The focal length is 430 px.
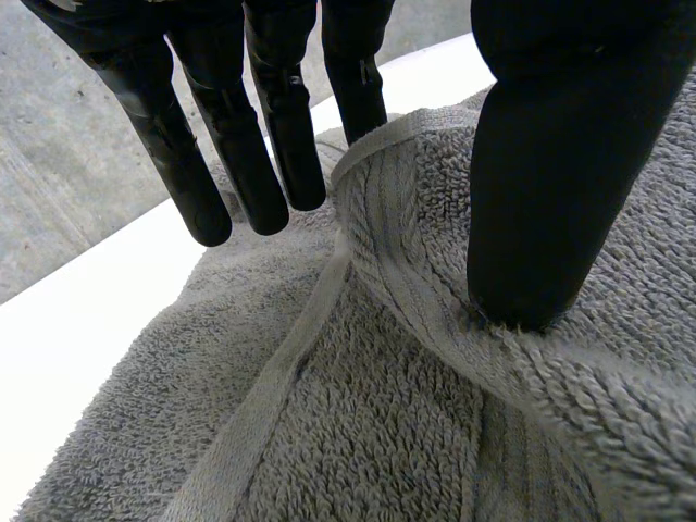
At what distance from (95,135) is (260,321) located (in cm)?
46.3

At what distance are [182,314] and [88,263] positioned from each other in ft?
1.078

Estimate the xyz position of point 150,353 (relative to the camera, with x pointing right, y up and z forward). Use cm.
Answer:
(-8.0, -3.6, 17.1)

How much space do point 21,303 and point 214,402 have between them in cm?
40.5

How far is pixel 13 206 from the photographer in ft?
1.492

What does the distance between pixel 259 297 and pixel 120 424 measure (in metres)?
0.071

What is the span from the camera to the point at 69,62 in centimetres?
48.1

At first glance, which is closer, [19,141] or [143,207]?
[19,141]

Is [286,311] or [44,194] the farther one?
[44,194]

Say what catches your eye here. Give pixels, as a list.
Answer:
- towel [359,412]

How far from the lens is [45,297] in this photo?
16.23 inches

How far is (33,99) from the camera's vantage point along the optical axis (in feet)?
1.512

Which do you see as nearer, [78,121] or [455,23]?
[78,121]

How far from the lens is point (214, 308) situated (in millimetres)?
191

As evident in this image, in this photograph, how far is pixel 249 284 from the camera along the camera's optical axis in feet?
0.662

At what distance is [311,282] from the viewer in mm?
183

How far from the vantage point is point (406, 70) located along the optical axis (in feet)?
2.242

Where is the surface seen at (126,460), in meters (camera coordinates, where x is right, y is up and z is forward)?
(-0.067, -0.059, 0.128)
